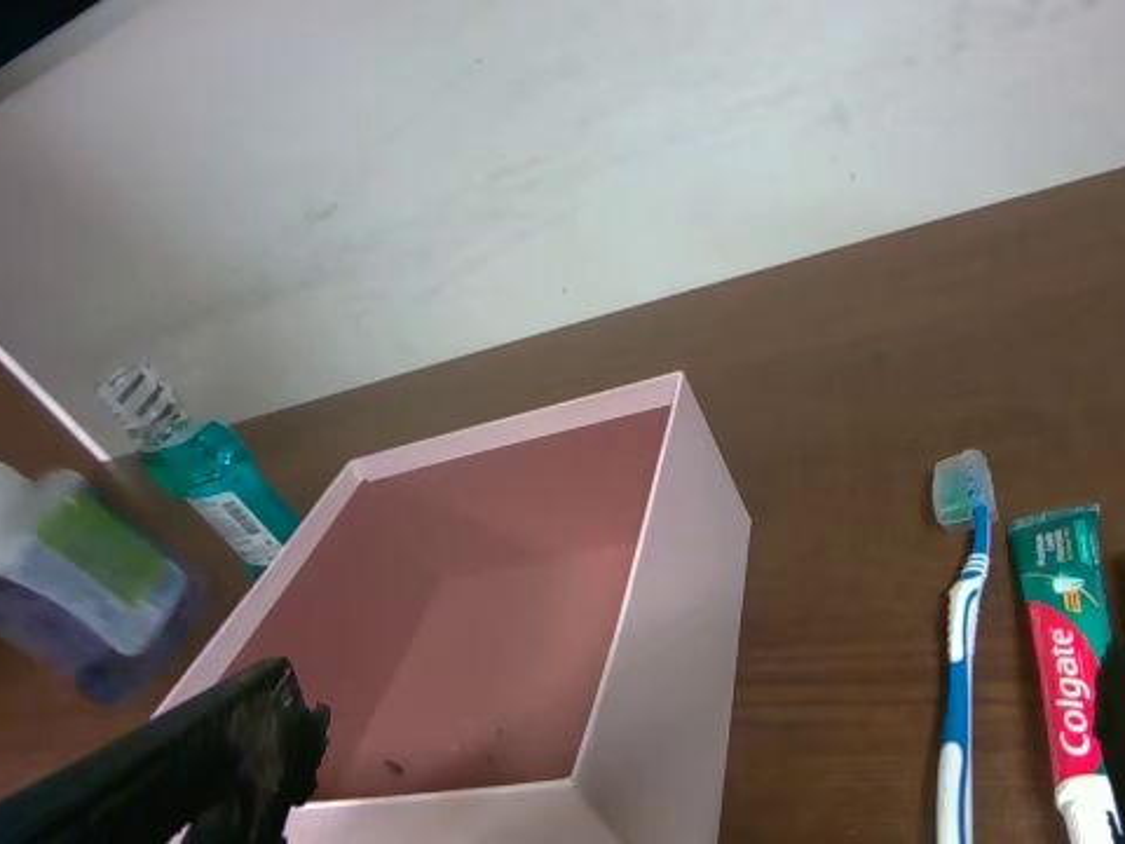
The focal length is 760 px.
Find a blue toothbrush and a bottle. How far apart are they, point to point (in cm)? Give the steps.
Blue toothbrush: at (964, 481), depth ~ 32.7 cm
Bottle: at (198, 458), depth ~ 41.9 cm
Gap across the image ~ 38.9 cm
Depth gap = 41.9 - 32.7 = 9.2 cm
Total distance = sqrt(gap across the image**2 + depth gap**2) = sqrt(38.9**2 + 9.2**2) = 40.0 cm
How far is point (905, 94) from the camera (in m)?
0.53
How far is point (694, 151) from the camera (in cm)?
58.7
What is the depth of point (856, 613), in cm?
30.9
